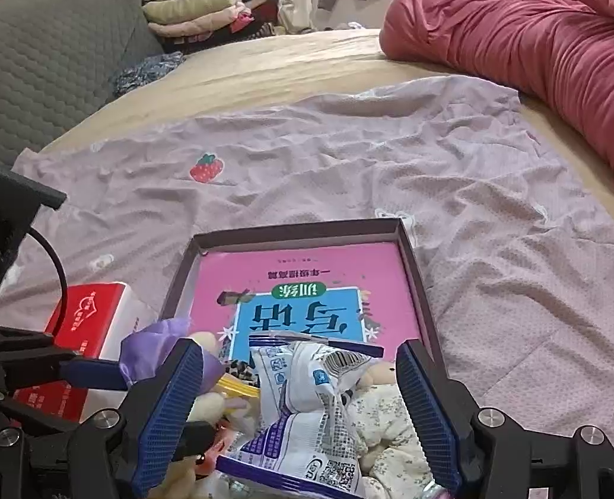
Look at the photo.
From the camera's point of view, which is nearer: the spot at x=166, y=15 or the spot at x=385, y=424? The spot at x=166, y=15 and the spot at x=385, y=424 differ in depth, and the closer of them is the spot at x=385, y=424.
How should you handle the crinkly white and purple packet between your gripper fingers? Grip it gently so the thin wrapper doesn't tear or its contents get crushed.
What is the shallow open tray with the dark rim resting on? A pale lilac sheet.
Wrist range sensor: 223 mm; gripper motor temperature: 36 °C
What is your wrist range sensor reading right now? My wrist range sensor reads 223 mm.
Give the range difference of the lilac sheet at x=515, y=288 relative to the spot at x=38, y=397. The range offset of the lilac sheet at x=515, y=288 beyond the spot at x=38, y=397 is 4.4 inches.
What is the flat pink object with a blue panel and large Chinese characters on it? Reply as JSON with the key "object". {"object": "book"}
